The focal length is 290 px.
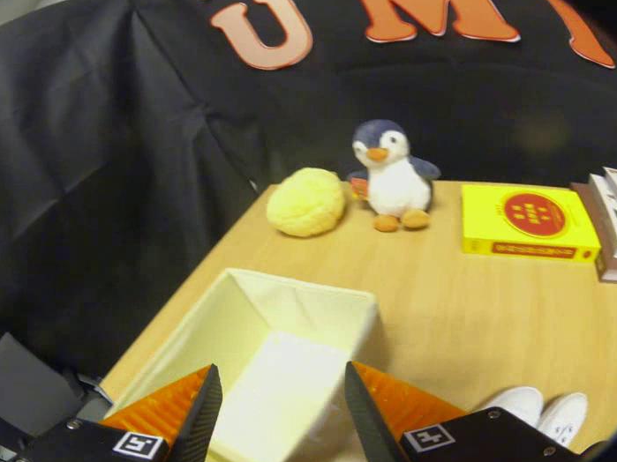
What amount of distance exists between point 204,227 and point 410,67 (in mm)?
868

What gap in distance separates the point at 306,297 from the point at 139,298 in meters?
0.889

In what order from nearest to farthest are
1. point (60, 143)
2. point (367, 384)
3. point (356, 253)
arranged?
point (367, 384)
point (356, 253)
point (60, 143)

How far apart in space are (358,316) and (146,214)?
0.882m

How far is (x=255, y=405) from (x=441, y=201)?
54.6 centimetres

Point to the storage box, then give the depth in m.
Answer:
(267, 309), 0.345 m

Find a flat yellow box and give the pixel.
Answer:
(528, 223)

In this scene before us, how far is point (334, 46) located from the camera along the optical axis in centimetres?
57.9

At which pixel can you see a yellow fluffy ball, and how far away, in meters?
(307,202), 0.543 meters

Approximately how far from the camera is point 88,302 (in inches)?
29.64

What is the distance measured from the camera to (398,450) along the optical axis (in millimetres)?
61

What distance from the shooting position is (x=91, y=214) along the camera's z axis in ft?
2.444

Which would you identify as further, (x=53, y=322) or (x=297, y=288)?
(x=53, y=322)

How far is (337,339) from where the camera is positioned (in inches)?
13.13

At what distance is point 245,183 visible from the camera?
1064mm

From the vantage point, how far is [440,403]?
8.8 cm

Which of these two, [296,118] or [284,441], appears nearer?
[284,441]

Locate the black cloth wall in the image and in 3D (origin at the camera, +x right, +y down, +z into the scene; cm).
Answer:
[38,186], at (-81.7, -18.3, 59.1)

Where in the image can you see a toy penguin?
[395,177]

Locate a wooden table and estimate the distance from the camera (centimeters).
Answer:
(462, 327), 33.5 centimeters

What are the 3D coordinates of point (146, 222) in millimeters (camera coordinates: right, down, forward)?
(-558, -42, 892)

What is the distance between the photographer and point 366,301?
243 mm

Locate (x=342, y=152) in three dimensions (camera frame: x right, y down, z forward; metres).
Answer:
(0.102, -0.263, 0.821)
